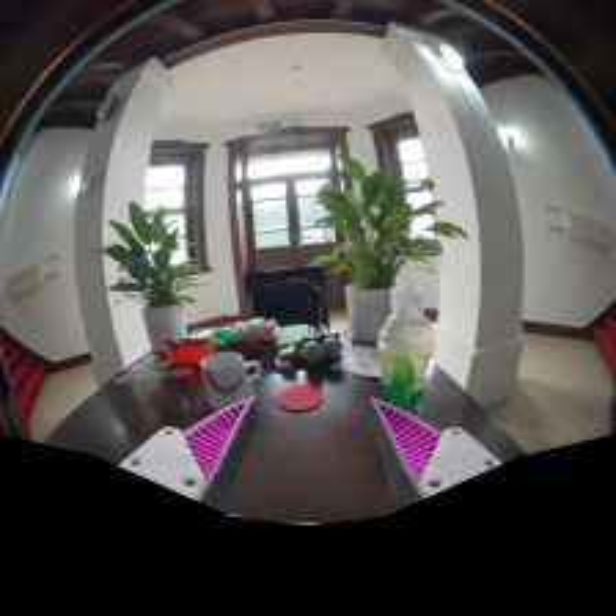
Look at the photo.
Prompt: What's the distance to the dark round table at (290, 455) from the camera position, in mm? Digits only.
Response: 314

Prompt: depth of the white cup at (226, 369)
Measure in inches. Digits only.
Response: 15.7

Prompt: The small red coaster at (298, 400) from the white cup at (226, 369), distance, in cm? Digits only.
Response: 15.6

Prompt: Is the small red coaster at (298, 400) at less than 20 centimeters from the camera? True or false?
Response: false

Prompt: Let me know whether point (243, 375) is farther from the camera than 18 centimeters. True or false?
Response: true

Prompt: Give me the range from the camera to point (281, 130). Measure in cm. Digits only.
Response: 293.4

